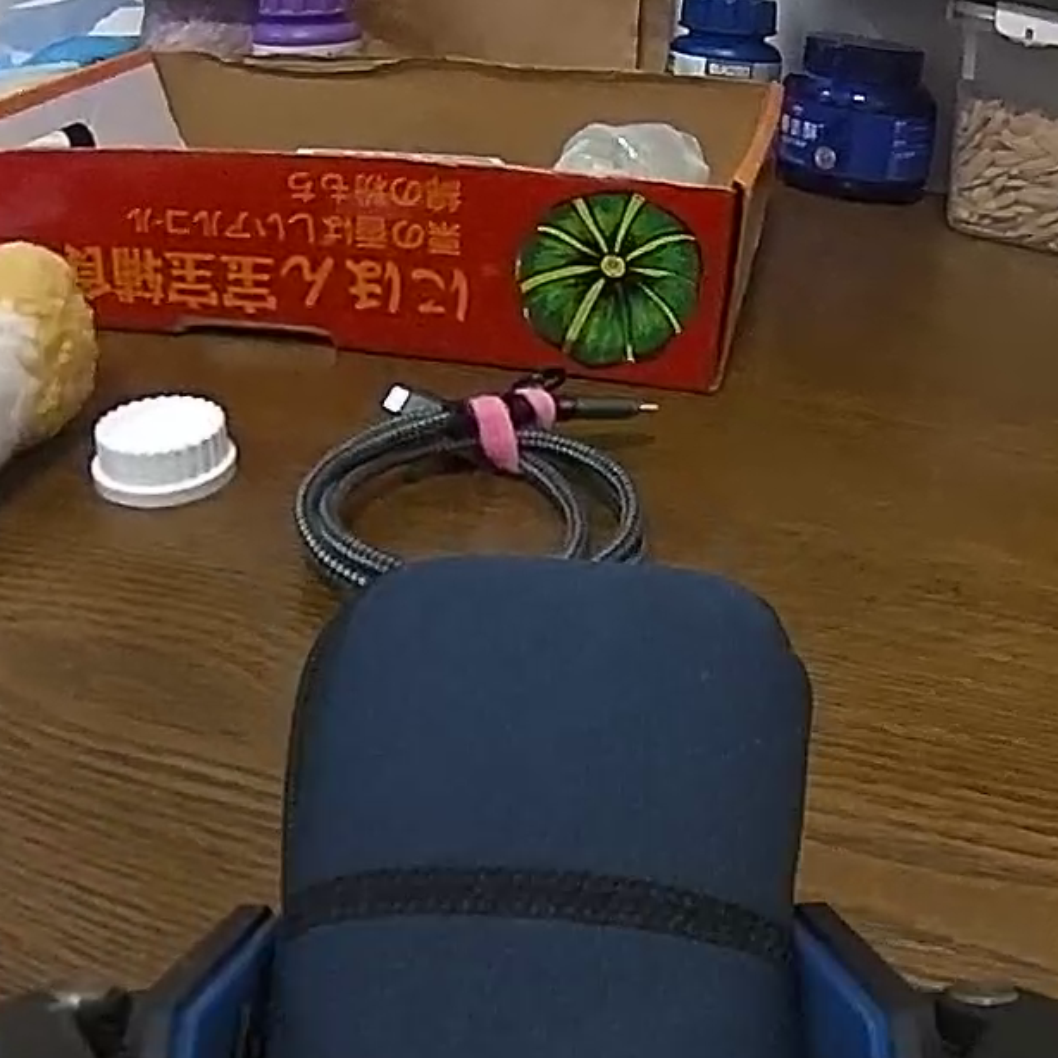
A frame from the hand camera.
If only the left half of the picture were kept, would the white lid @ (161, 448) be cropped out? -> no
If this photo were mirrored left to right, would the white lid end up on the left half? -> no
